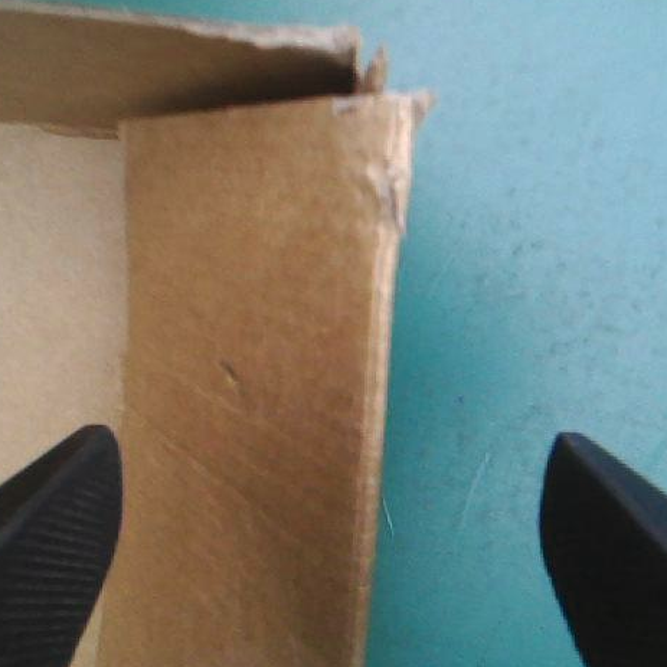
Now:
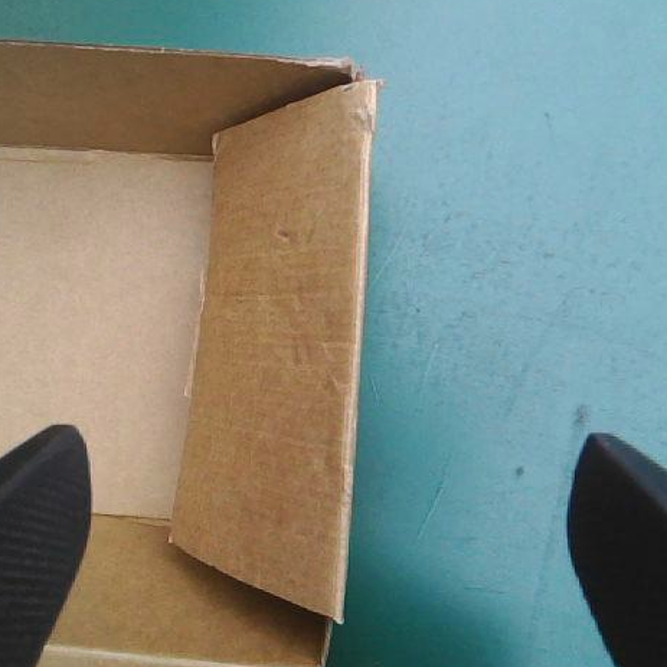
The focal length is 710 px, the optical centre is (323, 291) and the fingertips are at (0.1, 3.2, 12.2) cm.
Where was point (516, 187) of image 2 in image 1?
[638, 201]
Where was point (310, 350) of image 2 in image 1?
[270, 631]
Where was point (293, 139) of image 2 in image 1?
[240, 187]
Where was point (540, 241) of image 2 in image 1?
out of view
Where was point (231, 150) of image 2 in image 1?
[145, 162]
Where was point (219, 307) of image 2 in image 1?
[140, 438]
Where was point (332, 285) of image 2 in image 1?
[308, 537]
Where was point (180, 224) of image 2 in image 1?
[85, 244]
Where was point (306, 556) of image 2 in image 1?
out of view
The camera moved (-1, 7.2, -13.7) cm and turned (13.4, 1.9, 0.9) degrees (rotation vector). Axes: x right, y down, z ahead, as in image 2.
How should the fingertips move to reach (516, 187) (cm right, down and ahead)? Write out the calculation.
In image 1: (638, 201)
Lens distortion: small
Without the rotation = (638, 201) rotated by (-13.4, -1.9, -0.9) degrees = (609, 363)
Shift in y = 363 - 187 = 176 px
Pixels from centre = 363 - 291 = 72 px
Depth = (focal length * move down - pixels from centre * move ahead) / shift = (710 * 7.2 - 72 * (-13.7)) / 176 = (5112 - (-986.4)) / 176 = 6098.4 / 176 = 34.6 cm
Right of the camera = (x - centre x) * depth / focal length = (516 - 323) * 34.6 / 710 = 9.4 cm
Down from the camera = (y - centre y) * depth / focal length = (187 - 291) * 34.6 / 710 = -5.1 cm
Offset = (right, down, depth) - fingertips = (9.4, -5.1, 34.6) - (0.1, 3.2, 12.2) = (9.3, -8.3, 22.4) cm
Between the fingers? no
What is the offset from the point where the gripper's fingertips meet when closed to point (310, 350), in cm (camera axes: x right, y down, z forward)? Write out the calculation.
In image 1: (270, 631)
Lens distortion: small
Without the rotation = (270, 631) rotated by (-13.4, -1.9, -0.9) degrees = (243, 869)
Shift in y = 869 - 350 = 519 px
Pixels from centre = 869 - 291 = 578 px
Depth = (focal length * move down - pixels from centre * move ahead) / shift = (710 * 7.2 - 578 * (-13.7)) / 519 = (5112 - (-7918.6)) / 519 = 13030.6 / 519 = 25.1 cm
Right of the camera = (x - centre x) * depth / focal length = (310 - 323) * 25.1 / 710 = -0.5 cm
Down from the camera = (y - centre y) * depth / focal length = (350 - 291) * 25.1 / 710 = 2.1 cm
Offset = (right, down, depth) - fingertips = (-0.5, 2.1, 25.1) - (0.1, 3.2, 12.2) = (-0.6, -1.1, 12.9) cm
Between the fingers? no
